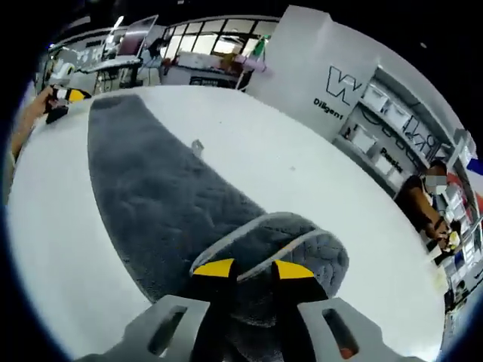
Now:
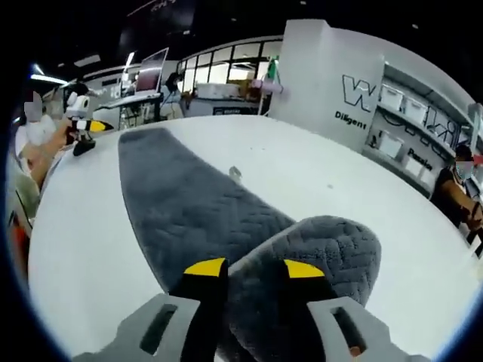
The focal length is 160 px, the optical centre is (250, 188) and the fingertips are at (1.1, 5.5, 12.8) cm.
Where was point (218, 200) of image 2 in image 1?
[178, 174]
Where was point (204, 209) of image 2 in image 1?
[164, 181]
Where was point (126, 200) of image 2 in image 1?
[91, 168]
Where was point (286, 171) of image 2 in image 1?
[250, 149]
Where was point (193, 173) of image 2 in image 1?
[158, 144]
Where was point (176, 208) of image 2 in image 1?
[138, 179]
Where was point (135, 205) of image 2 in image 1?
[99, 174]
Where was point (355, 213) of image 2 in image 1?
[314, 200]
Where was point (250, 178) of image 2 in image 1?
[212, 153]
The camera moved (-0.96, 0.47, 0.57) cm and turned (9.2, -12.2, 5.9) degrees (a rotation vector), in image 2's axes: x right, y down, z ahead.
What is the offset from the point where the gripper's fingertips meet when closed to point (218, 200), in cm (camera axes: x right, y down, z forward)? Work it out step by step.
In image 1: (178, 174)
Lens distortion: small
Without the rotation = (178, 174) rotated by (-9.2, 12.2, -5.9) degrees = (216, 205)
Parallax in y = 205 − 200 = 5 px, too small to triangulate
Depth ≈ 21.3 cm
Right of the camera = (x − centre x) × depth ÷ focal length = (218 − 250) × 21.3 ÷ 160 = -4.3 cm
Down from the camera = (y − centre y) × depth ÷ focal length = (200 − 188) × 21.3 ÷ 160 = 1.6 cm
From the fingertips = (right, down, depth) − fingertips = (-4.3, 1.6, 21.3) − (1.1, 5.5, 12.8) = (-5.4, -3.9, 8.5) cm
Between the fingers? no
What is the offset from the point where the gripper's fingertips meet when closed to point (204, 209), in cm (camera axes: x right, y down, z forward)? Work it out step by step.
In image 1: (164, 181)
Lens distortion: small
Without the rotation = (164, 181) rotated by (-9.2, 12.2, -5.9) degrees = (204, 213)
Parallax in y = 213 − 209 = 4 px, too small to triangulate
Depth ≈ 19.7 cm
Right of the camera ≈ -5.8 cm
Down from the camera ≈ 2.7 cm
From the fingertips = (right, down, depth) − fingertips = (-5.8, 2.7, 19.7) − (1.1, 5.5, 12.8) = (-6.9, -2.8, 6.9) cm
Between the fingers? no
